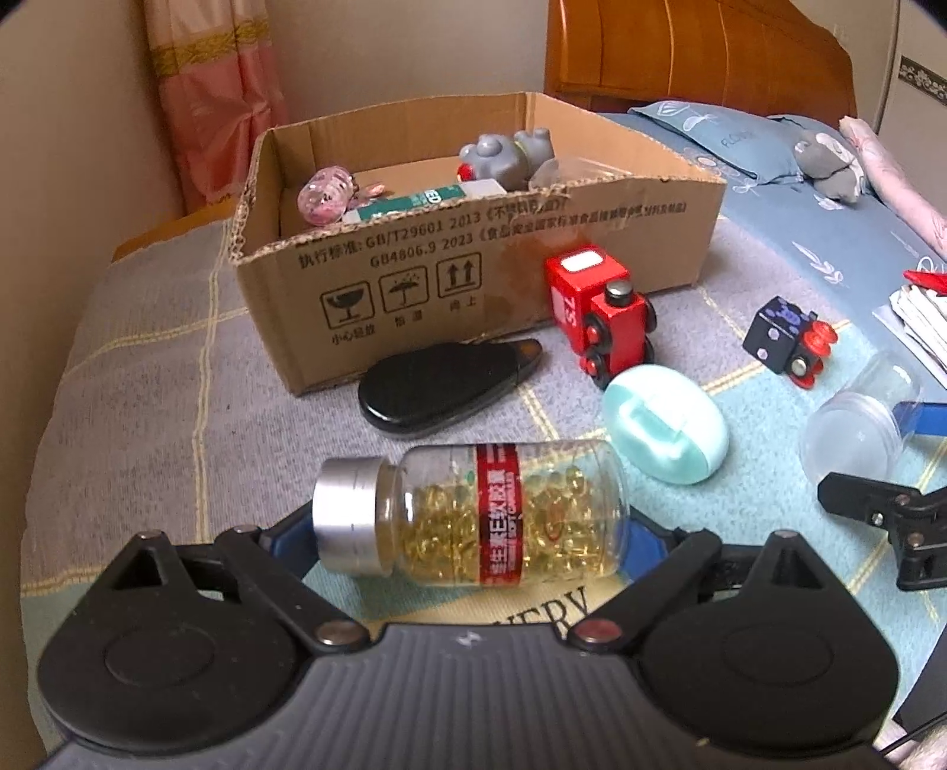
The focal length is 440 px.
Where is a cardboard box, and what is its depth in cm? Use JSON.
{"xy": [340, 298], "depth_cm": 16.7}
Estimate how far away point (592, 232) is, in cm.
19.0
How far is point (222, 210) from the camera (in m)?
0.34
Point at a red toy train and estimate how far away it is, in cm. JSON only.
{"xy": [606, 321], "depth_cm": 17.0}
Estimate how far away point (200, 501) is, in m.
0.16
